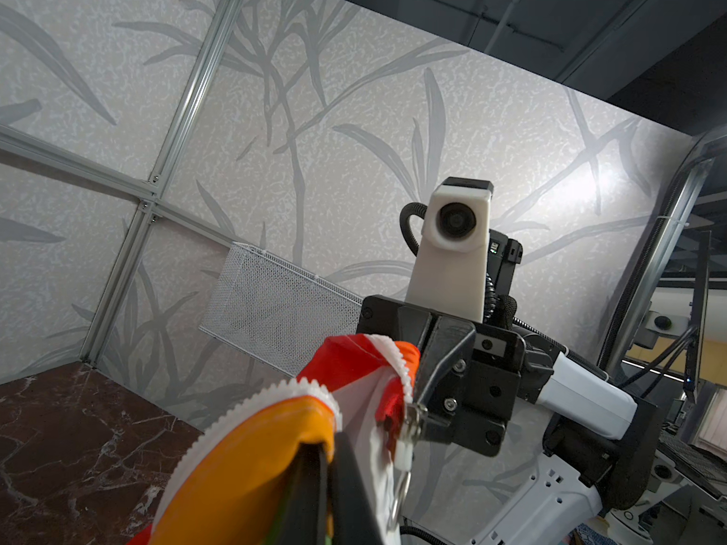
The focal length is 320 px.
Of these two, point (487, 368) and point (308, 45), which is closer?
point (487, 368)

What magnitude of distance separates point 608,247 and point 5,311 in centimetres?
115.1

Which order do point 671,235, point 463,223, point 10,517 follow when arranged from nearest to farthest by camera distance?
point 463,223
point 10,517
point 671,235

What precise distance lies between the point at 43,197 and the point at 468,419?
27.26 inches

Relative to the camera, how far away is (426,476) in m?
0.719

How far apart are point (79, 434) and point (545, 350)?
686 mm

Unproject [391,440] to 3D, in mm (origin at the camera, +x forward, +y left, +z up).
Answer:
(115, -9, -55)

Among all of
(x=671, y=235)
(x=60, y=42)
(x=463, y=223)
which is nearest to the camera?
(x=463, y=223)

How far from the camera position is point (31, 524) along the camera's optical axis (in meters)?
0.342

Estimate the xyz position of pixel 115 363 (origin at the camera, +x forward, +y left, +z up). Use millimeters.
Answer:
(710, 603, -206)

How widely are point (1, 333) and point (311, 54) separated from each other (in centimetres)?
80.0

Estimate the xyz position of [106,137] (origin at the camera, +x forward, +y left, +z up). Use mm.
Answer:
(545, 483, 238)

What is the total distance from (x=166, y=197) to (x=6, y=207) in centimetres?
30.2

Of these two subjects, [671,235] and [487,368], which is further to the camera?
[671,235]

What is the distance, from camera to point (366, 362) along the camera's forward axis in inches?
5.67

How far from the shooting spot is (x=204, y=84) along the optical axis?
696 mm

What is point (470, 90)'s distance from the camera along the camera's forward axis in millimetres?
715

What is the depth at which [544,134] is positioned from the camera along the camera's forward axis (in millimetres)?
715

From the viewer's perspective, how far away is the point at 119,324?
71.0cm

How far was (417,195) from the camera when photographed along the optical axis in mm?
717

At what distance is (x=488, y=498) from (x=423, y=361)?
2.406ft

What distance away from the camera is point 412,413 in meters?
0.119
